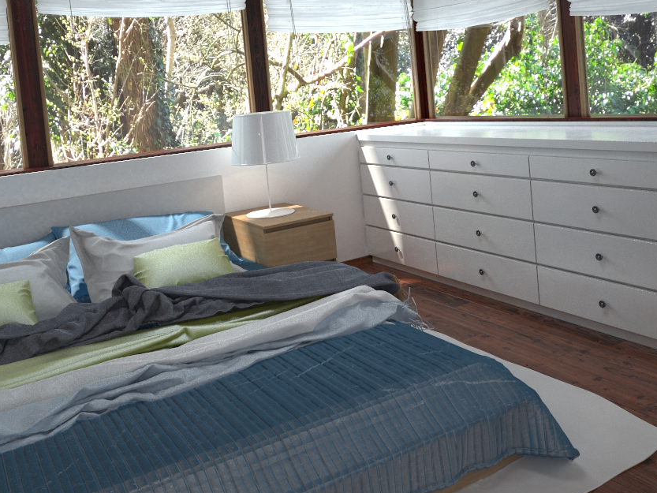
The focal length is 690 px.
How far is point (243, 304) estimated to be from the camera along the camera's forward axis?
276cm

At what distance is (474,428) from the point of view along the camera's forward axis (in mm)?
2132

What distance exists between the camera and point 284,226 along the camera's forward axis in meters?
3.74

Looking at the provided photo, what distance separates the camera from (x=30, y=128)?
12.2 feet

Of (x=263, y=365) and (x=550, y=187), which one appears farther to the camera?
(x=550, y=187)

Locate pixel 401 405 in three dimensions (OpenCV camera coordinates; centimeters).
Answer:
(21, 45, 212)

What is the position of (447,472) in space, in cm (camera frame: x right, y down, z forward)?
(34, 62, 207)

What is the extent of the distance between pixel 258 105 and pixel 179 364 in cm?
234

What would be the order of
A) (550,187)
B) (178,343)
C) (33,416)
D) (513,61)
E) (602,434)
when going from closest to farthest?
(33,416) < (602,434) < (178,343) < (550,187) < (513,61)

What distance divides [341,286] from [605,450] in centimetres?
109

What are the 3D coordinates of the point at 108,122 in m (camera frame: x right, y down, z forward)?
(-1.27, -0.71, 3.91)

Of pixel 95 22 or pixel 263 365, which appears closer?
pixel 263 365

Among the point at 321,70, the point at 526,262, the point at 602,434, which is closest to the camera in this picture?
the point at 602,434

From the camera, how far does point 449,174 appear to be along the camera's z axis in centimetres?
385

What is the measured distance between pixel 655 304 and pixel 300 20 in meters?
2.71

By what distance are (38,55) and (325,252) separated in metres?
1.90

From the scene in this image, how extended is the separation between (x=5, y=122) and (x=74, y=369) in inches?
74.4

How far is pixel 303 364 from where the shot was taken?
94.6 inches

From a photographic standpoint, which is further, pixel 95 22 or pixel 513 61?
pixel 513 61

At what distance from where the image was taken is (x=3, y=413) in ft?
6.86

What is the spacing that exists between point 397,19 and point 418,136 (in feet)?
4.04

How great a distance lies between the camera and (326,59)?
4.56 m

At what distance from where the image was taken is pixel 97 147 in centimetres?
391
